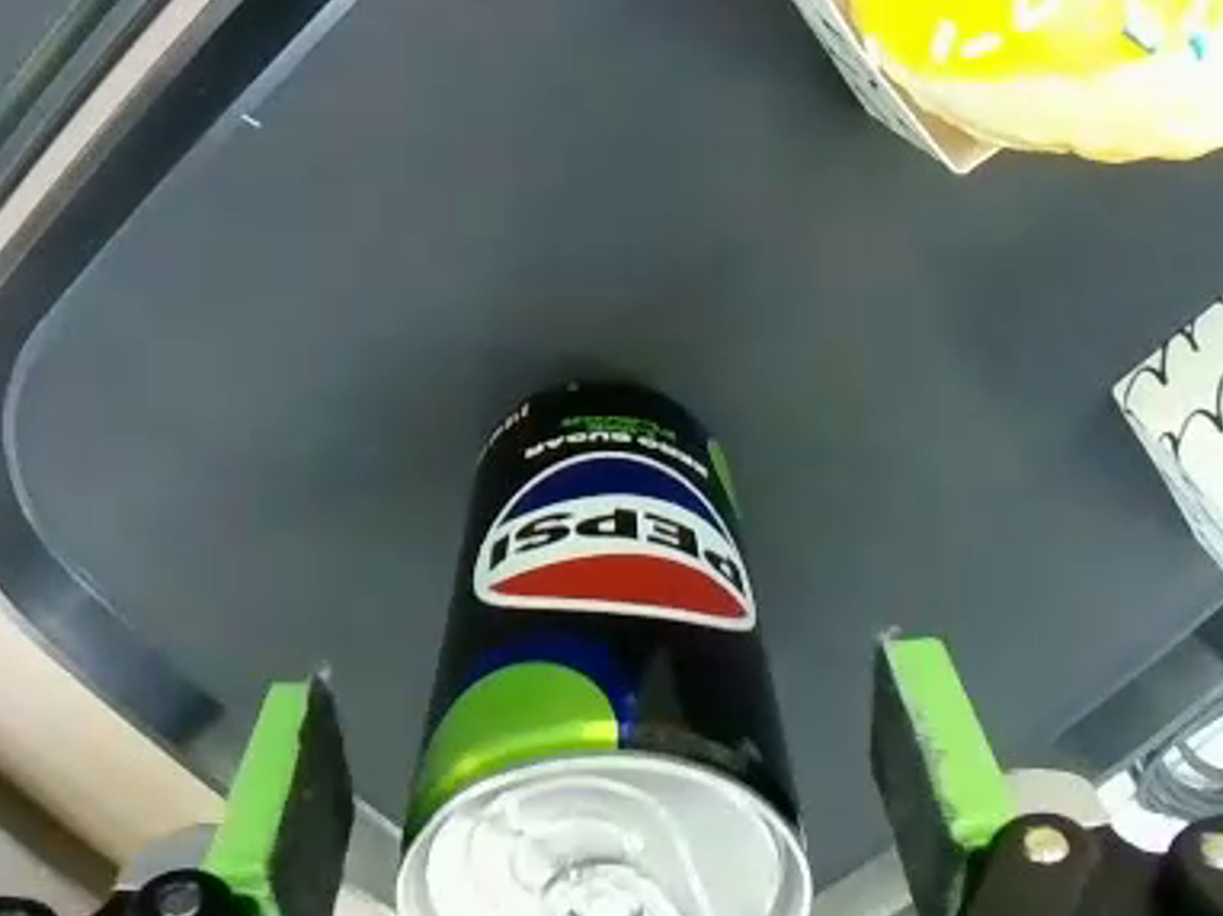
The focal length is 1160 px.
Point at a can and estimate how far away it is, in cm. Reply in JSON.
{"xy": [603, 853], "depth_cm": 13.7}
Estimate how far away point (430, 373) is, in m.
0.235
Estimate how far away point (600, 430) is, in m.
0.211
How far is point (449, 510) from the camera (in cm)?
24.6
